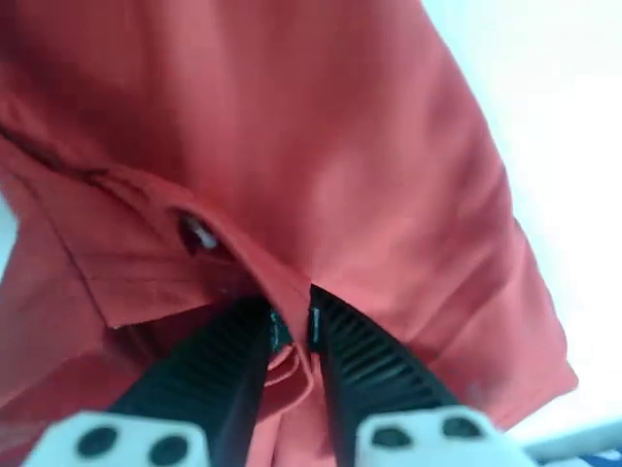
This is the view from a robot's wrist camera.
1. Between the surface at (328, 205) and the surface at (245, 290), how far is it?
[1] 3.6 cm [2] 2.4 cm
[1] 3.6 cm
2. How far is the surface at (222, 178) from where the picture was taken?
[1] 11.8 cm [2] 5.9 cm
[1] 11.8 cm
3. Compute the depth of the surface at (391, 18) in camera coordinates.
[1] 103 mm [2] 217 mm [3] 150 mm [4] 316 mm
[1] 103 mm
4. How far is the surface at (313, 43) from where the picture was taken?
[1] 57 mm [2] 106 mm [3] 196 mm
[2] 106 mm
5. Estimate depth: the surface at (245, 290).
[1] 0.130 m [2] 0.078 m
[1] 0.130 m
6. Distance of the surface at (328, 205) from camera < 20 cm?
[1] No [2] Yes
[2] Yes
